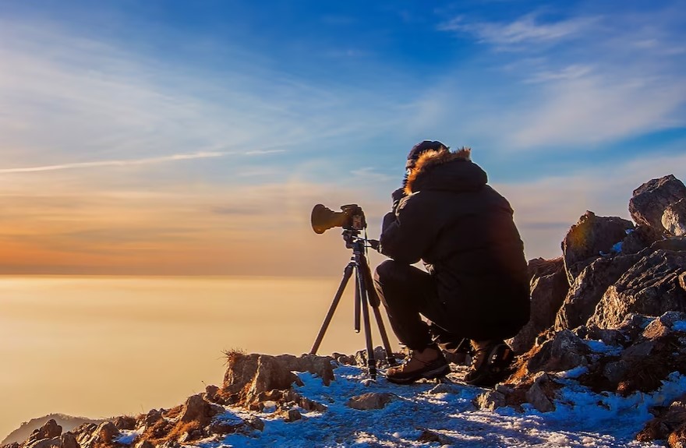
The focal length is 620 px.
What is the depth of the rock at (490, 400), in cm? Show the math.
Endpoints: (474, 401), (505, 401)
Real size ≈ 34.7 cm
Size in pixels = 505 - 474 = 31 px
Depth = focal length × real size / size in pixels = 620 × 34.7 / 31 = 694.0 cm
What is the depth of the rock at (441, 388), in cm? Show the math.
Endpoints: (429, 391), (458, 390)
Real size ≈ 34.6 cm
Size in pixels = √((458 - 429)² + (391 - 390)²) = 29 px
Depth = focal length × real size / size in pixels = 620 × 34.6 / 29 = 739.7 cm
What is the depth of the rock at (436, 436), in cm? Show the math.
Endpoints: (418, 437), (452, 441)
Real size ≈ 32.2 cm
Size in pixels = √((452 - 418)² + (441 - 437)²) = 34 px
Depth = focal length × real size / size in pixels = 620 × 32.2 / 34 = 587.2 cm
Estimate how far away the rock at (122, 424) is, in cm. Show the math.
Endpoints: (112, 423), (136, 421)
Real size ≈ 29.4 cm
Size in pixels = √((136 - 112)² + (423 - 421)²) = 24 px
Depth = focal length × real size / size in pixels = 620 × 29.4 / 24 = 759.5 cm
